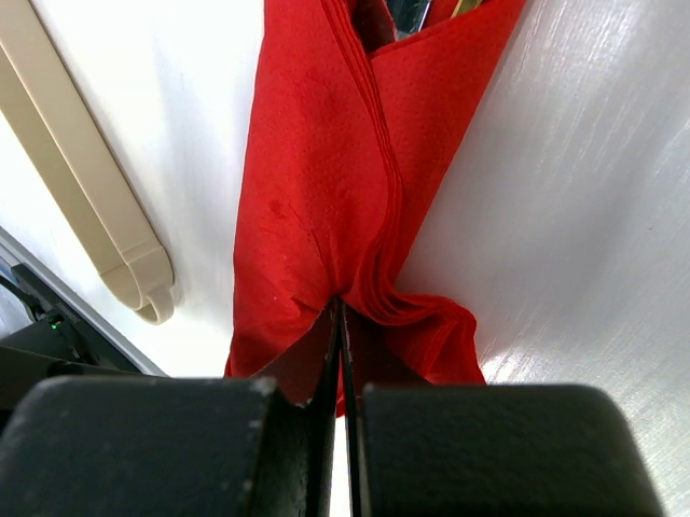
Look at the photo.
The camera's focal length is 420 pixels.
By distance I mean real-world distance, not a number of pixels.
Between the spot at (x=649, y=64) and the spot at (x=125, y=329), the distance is 34 cm.
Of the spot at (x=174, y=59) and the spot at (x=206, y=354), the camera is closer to the spot at (x=174, y=59).
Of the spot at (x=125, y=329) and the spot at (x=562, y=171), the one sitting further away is the spot at (x=125, y=329).
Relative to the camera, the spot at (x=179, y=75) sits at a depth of 15 cm.
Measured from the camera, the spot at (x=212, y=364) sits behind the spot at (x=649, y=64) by 17 cm.
